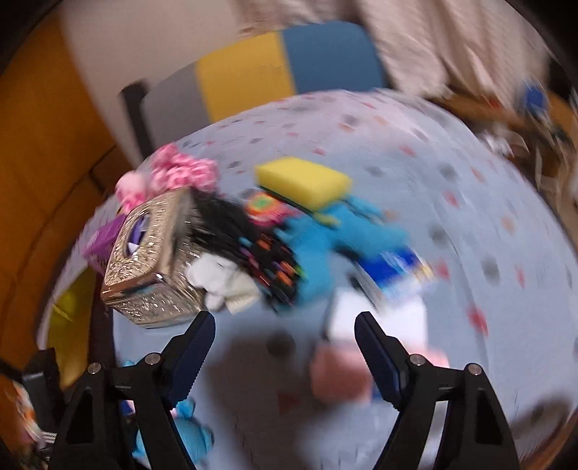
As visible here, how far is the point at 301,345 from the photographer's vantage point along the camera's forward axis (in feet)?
0.71

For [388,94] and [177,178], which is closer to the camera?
[177,178]

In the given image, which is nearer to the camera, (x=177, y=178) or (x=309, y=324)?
(x=309, y=324)

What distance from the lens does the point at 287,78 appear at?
26.03 inches

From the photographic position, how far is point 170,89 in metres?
0.72

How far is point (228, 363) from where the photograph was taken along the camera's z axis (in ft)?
0.72

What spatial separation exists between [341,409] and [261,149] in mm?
547

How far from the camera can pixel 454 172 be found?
0.28m

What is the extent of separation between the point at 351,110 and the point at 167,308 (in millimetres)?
547

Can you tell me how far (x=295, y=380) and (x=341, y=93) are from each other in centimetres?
72.8

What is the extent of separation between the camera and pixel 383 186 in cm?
32.5

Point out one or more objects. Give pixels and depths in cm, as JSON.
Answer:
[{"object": "rectangular yellow sponge", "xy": [302, 183], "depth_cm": 23.1}]

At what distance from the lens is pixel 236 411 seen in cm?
18.2

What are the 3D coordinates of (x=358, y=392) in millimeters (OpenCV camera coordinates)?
(60, 111, 144)

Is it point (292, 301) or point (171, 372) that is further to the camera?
point (292, 301)

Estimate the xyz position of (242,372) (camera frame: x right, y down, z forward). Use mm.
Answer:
(-44, 128, 211)

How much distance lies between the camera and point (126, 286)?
0.635 feet

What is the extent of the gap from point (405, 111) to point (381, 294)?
0.55 m
